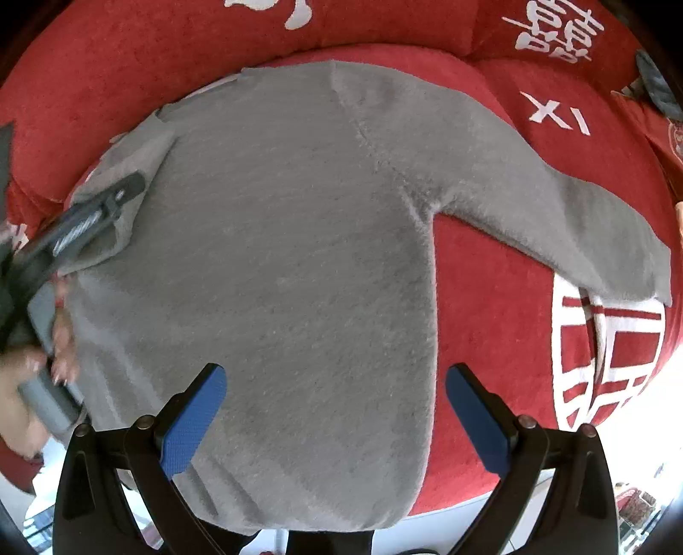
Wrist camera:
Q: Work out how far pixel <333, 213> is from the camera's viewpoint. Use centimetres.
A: Maybe 16.6 cm.
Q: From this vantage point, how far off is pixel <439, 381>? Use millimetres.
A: Looks like 147 mm.
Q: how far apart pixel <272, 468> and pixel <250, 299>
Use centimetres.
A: Somewhere around 12.0 cm.
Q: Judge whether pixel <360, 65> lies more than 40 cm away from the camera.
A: No
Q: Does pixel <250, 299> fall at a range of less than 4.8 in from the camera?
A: No
